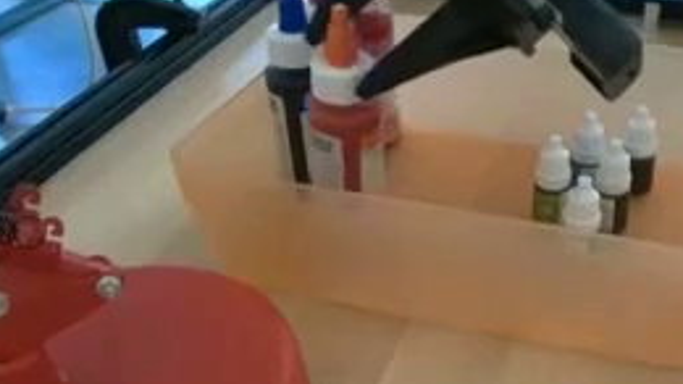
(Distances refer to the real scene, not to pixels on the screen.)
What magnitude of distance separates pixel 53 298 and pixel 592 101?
31.2 cm

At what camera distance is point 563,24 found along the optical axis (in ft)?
1.13

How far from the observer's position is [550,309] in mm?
341

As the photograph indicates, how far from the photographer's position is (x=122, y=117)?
1.876 feet

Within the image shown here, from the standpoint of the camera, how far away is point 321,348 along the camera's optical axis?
369 millimetres

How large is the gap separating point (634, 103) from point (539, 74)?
5.9cm

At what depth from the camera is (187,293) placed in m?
0.36

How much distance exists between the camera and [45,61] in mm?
3002

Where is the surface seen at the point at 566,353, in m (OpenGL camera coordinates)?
(0.096, -0.069, -0.352)

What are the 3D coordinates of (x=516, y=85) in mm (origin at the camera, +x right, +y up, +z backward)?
(103, 62, -501)

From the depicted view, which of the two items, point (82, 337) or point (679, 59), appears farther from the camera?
point (679, 59)

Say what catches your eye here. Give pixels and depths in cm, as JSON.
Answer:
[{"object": "orange tray", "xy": [673, 314], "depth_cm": 31.4}]

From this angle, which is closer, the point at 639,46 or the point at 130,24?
the point at 639,46

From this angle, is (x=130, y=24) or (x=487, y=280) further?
(x=130, y=24)

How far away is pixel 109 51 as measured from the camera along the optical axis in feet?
2.20

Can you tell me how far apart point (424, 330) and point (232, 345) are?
88 mm

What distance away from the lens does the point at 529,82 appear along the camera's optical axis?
0.50 meters

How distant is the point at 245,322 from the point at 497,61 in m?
0.24
